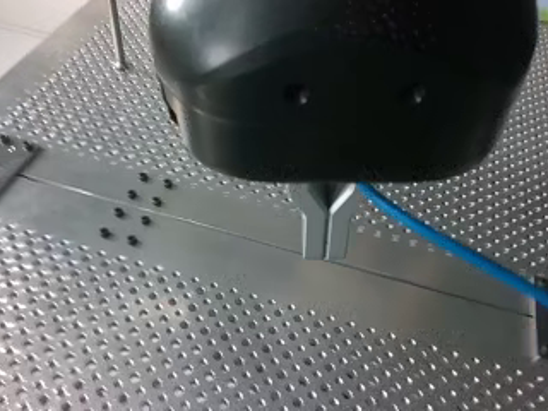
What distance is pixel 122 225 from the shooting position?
55.7cm

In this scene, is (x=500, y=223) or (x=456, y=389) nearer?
(x=456, y=389)

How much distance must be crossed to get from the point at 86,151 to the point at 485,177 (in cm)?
49.4

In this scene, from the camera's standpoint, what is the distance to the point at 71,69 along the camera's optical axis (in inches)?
29.03

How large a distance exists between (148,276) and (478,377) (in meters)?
0.328

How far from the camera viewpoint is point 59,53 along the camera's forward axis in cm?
76.1

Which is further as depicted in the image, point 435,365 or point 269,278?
point 269,278

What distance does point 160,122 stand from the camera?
67.7 centimetres

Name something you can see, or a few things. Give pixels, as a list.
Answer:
- blue cable (499, 276)

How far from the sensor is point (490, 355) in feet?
1.600

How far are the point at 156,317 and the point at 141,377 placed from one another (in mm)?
59

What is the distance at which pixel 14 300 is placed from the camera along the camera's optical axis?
0.485m

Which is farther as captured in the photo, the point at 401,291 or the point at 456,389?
the point at 401,291

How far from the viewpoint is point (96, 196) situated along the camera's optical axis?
0.582 meters

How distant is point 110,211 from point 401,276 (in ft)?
1.048

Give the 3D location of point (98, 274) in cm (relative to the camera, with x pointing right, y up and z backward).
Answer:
(-17.1, -6.8, -51.2)

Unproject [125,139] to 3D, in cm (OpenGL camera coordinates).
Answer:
(-18.2, 8.1, -65.0)

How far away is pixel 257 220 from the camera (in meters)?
0.579
